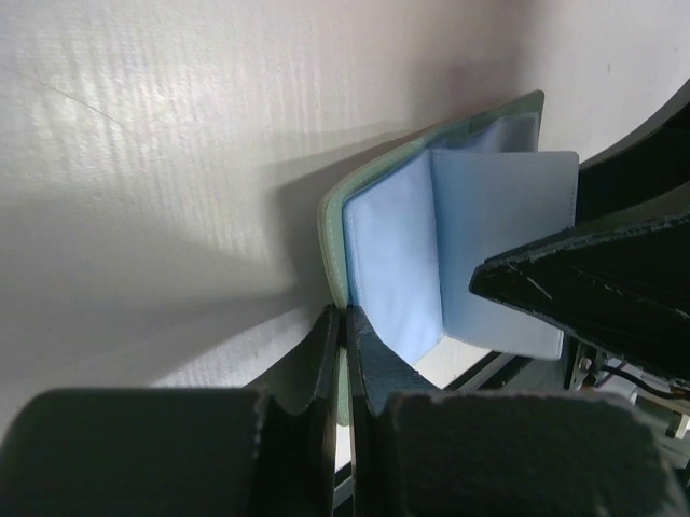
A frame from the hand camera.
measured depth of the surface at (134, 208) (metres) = 0.107
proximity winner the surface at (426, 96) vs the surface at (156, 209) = surface at (156, 209)
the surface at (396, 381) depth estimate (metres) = 0.082
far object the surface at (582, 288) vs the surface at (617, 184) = surface at (617, 184)
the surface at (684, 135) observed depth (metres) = 0.166
